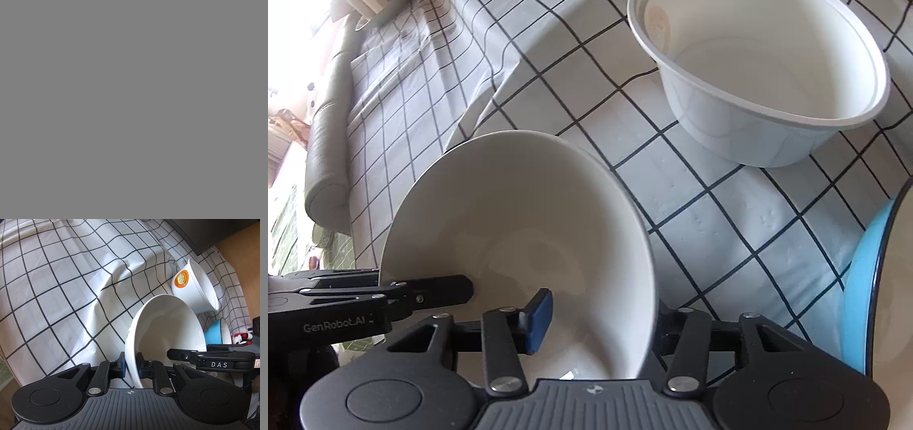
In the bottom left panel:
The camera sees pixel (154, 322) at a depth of 181mm.
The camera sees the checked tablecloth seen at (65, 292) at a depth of 147mm.
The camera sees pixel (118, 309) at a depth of 185mm.
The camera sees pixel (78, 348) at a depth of 138mm.
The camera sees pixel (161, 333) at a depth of 192mm.
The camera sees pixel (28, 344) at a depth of 106mm.
